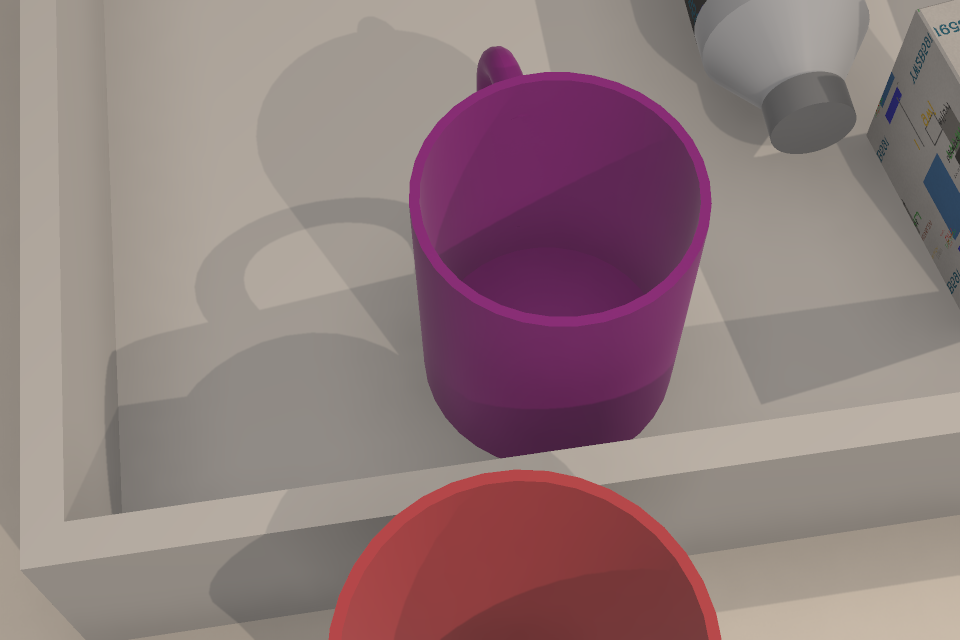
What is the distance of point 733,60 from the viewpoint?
0.500m

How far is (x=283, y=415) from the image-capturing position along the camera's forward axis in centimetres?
47.8

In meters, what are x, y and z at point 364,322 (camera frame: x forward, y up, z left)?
(0.494, -0.001, 0.040)

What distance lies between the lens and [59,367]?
407 mm

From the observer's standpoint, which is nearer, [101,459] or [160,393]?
[101,459]

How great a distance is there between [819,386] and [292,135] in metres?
0.212

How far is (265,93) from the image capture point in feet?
1.773

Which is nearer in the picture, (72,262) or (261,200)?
(72,262)

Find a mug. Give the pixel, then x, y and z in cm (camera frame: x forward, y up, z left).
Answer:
[554,242], at (50.0, 2.7, -2.6)

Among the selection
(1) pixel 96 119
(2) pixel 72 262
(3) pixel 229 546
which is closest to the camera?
(3) pixel 229 546

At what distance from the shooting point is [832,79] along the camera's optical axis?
0.487 meters

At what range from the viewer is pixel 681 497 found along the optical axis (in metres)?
0.407

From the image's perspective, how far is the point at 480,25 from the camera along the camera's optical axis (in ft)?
1.820

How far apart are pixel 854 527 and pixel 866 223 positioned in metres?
0.116

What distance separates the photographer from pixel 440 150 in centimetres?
41.6

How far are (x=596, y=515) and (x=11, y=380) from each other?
0.233m

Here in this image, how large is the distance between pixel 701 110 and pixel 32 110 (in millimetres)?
240

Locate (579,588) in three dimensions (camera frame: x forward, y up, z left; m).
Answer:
(0.392, -0.074, -0.027)
